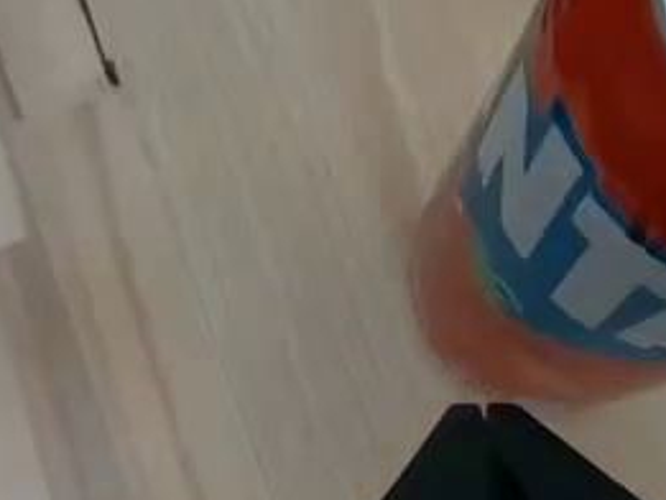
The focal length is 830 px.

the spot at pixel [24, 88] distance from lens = 37 cm
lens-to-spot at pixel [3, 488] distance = 32 cm
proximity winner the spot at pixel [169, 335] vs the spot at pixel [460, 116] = the spot at pixel [460, 116]
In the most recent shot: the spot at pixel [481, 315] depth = 16 cm
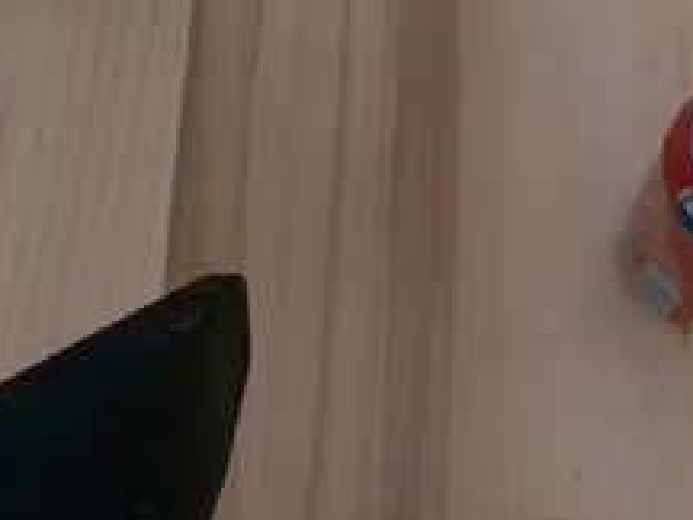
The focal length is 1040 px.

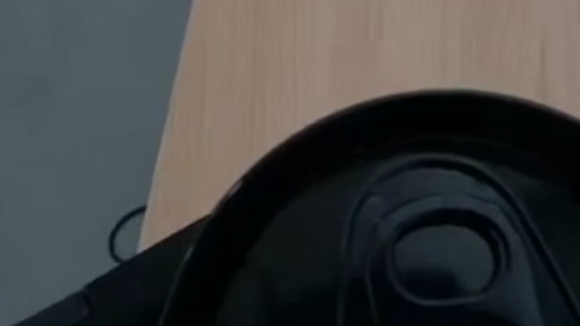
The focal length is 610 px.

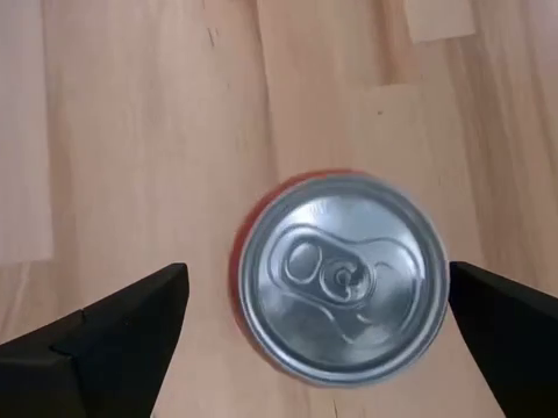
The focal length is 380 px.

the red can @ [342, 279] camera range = 10 cm
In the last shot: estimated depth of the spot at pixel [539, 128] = 23 cm
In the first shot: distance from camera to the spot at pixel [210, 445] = 33 cm
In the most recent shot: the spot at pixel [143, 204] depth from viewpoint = 23 cm
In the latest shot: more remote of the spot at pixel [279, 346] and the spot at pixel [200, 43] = the spot at pixel [200, 43]
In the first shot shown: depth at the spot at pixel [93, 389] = 33 cm
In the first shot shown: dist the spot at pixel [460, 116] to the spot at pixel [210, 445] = 18 cm
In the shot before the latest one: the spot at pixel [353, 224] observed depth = 8 cm
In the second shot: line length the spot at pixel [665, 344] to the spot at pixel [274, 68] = 20 cm
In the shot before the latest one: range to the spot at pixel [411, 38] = 24 cm
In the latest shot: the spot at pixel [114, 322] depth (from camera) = 7 cm
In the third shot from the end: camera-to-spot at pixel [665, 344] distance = 41 cm
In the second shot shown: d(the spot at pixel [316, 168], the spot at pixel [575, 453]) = 16 cm
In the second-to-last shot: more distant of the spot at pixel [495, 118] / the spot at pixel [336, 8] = the spot at pixel [336, 8]
